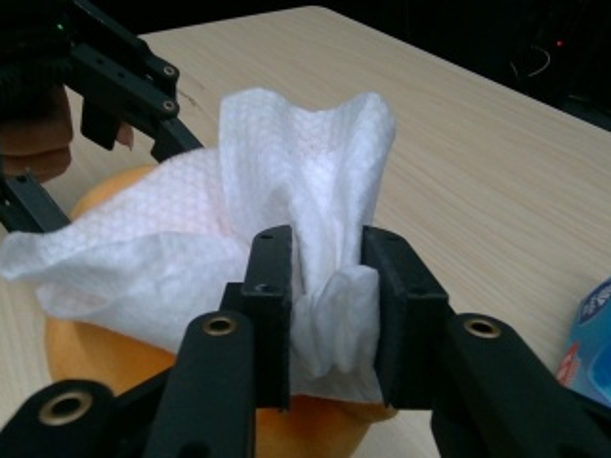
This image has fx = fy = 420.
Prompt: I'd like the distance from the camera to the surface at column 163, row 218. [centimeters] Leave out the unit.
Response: 11

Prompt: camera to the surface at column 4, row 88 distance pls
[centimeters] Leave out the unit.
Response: 15

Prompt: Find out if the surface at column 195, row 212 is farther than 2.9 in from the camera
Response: Yes.

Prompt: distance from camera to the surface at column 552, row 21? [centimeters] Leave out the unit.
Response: 171

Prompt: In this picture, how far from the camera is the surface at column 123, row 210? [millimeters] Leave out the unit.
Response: 105

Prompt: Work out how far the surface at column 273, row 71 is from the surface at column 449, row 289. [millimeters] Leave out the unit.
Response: 335

